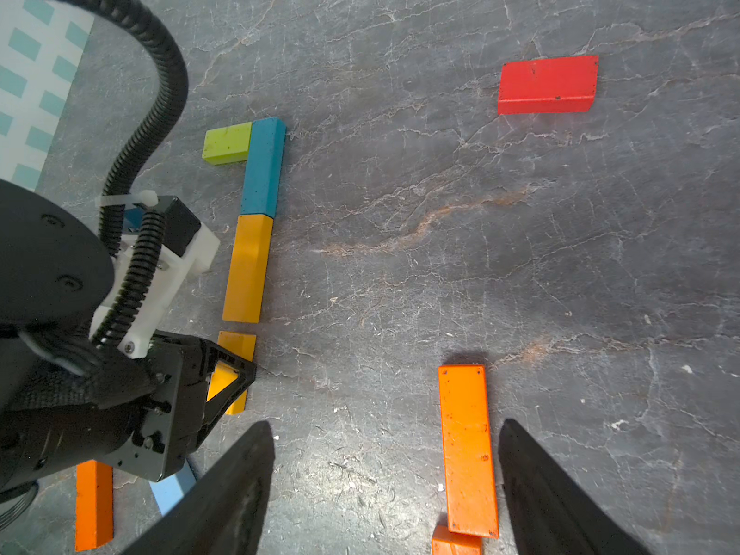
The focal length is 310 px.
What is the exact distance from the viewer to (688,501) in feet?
0.519

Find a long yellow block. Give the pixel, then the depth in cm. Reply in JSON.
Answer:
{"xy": [247, 266], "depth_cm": 28.3}

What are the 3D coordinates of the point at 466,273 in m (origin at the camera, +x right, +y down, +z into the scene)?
(0.070, -0.003, 0.221)

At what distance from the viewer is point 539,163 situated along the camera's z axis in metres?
0.213

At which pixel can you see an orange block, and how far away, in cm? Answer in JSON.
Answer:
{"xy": [466, 447], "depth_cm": 19.2}

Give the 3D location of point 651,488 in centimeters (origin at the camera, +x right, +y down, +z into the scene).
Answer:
(15.5, 10.8, 16.5)

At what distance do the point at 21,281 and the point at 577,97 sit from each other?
282 mm

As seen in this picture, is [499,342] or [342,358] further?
[342,358]

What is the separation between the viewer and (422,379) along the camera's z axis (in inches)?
8.71

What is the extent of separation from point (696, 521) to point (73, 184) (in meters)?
0.682

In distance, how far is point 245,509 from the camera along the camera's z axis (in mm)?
84

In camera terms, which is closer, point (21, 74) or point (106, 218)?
point (106, 218)

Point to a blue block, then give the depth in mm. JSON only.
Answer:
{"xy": [263, 165], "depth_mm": 293}

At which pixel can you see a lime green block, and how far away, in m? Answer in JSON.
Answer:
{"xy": [228, 142], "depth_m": 0.316}

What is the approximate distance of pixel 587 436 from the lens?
17.9 cm

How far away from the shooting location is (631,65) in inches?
7.82

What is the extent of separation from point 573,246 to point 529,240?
0.088 feet

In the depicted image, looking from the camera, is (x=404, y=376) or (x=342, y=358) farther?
(x=342, y=358)

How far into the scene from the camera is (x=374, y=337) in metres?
0.240

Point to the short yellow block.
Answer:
(237, 343)

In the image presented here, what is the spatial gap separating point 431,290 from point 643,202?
0.473ft

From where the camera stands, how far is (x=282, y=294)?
0.917ft
